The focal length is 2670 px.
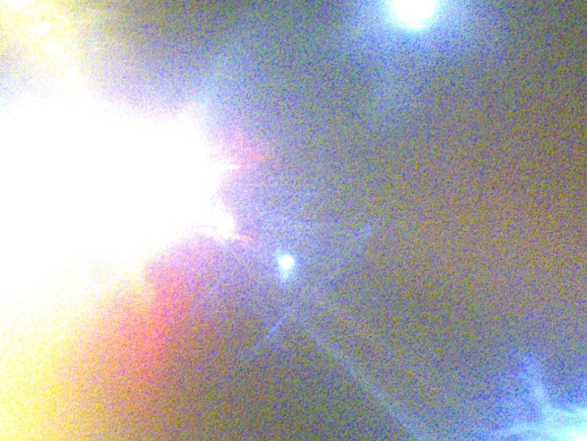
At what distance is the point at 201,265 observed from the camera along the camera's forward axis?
3730cm

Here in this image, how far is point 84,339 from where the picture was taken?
1464 inches

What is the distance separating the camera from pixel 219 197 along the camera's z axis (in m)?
37.4

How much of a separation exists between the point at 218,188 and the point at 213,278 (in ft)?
4.12

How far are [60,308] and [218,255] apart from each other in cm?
233

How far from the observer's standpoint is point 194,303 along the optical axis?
3728 centimetres

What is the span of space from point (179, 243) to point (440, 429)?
21.8 m

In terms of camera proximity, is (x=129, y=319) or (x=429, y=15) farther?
(x=129, y=319)

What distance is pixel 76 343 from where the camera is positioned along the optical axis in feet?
122

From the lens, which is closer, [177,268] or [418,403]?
[418,403]

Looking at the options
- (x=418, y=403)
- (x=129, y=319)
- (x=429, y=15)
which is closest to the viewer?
(x=418, y=403)

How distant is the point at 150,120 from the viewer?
3728 cm

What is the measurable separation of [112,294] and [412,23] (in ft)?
31.8

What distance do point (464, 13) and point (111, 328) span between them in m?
10.2

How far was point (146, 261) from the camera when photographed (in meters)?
37.2

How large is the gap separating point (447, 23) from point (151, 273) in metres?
9.65

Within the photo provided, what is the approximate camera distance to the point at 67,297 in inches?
1469

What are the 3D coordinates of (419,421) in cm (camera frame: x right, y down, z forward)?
(76, 120, 1620)

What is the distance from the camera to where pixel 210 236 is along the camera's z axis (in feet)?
122

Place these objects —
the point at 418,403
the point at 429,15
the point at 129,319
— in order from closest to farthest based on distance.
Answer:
the point at 418,403 < the point at 429,15 < the point at 129,319

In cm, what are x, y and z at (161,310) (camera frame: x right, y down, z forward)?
(-184, 125, 3728)

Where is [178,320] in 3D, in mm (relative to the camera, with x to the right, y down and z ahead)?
(-1594, 1386, 37271)
